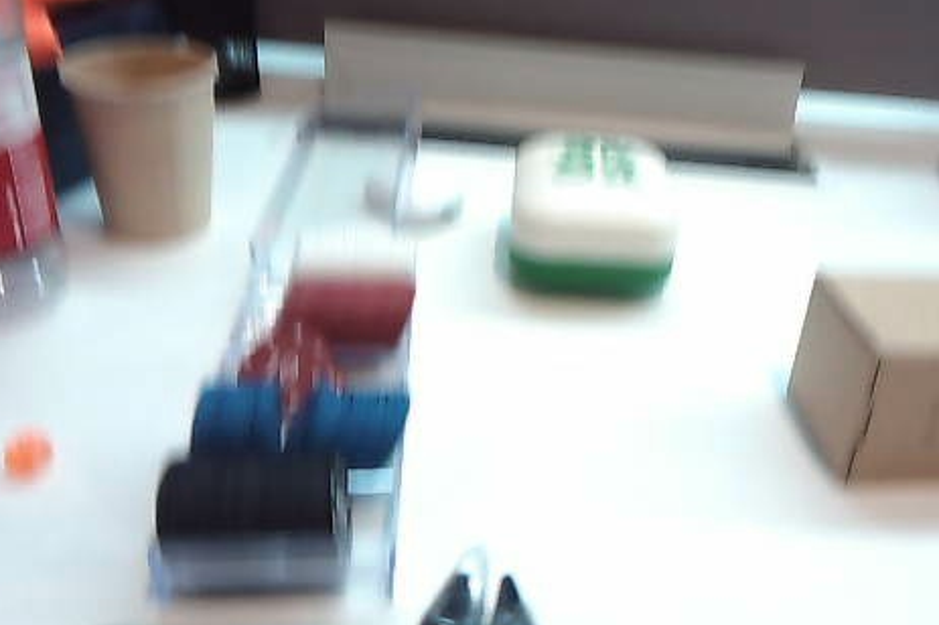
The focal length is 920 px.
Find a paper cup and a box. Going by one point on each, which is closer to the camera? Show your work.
Paper cup: at (142, 90), depth ≈ 44.9 cm
Box: at (923, 378), depth ≈ 35.1 cm
Compare the depths: 35.1 < 44.9
Closer to the camera: box
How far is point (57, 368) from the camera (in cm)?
39.7
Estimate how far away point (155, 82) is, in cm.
49.5
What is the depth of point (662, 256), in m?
0.47
